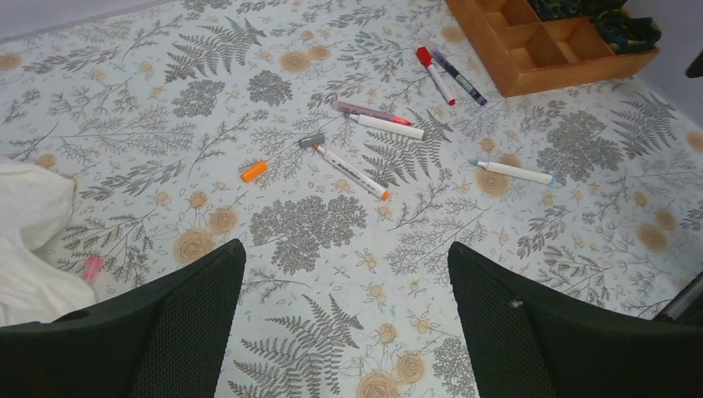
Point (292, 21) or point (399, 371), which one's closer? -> Point (399, 371).
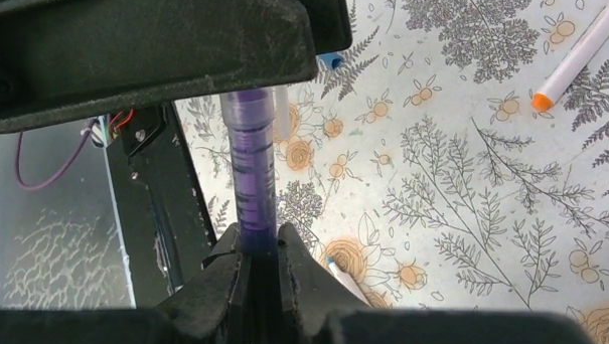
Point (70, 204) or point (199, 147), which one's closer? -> Point (199, 147).
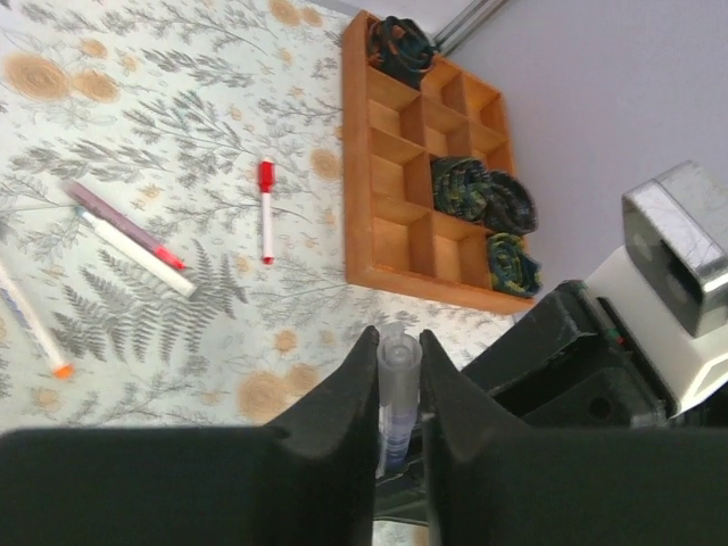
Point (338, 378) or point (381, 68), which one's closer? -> Point (338, 378).
